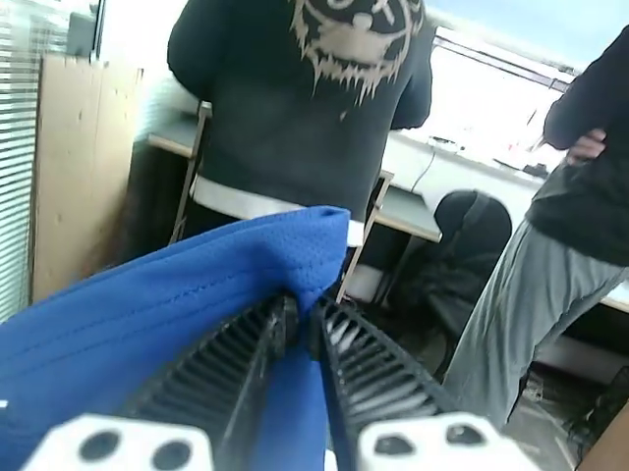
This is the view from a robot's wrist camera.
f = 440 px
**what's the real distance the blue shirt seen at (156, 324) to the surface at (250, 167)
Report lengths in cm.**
63.0 centimeters

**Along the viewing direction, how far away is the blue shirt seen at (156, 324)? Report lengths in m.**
0.138 meters

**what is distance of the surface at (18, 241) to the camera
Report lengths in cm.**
128.0 centimeters

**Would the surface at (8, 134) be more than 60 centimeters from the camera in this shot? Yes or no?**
yes

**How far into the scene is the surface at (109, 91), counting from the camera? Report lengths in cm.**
142.6 centimeters

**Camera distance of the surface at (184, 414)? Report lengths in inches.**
3.3 inches

